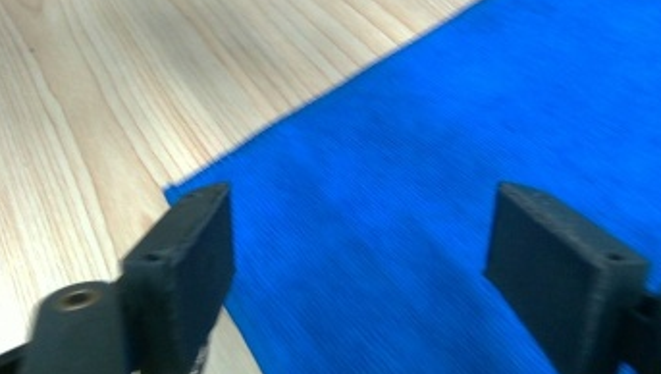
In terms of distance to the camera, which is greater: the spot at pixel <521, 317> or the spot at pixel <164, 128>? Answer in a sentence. Comparing how far the spot at pixel <521, 317> and the spot at pixel <164, 128> are from the camera, the farther is the spot at pixel <164, 128>.
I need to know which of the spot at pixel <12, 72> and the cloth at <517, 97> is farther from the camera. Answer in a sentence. Of the spot at pixel <12, 72> and the cloth at <517, 97>, the more distant from the viewpoint is the spot at pixel <12, 72>.
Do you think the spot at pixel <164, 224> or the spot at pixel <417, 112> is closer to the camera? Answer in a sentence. Comparing the spot at pixel <164, 224> and the spot at pixel <417, 112>, the smaller distance from the camera belongs to the spot at pixel <164, 224>.
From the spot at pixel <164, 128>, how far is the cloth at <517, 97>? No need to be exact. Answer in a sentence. In the real scene, the spot at pixel <164, 128> and the cloth at <517, 97> are separated by 137 mm, point to point.
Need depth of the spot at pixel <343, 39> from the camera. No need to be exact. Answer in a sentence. The scene depth at the spot at pixel <343, 39> is 181 mm.
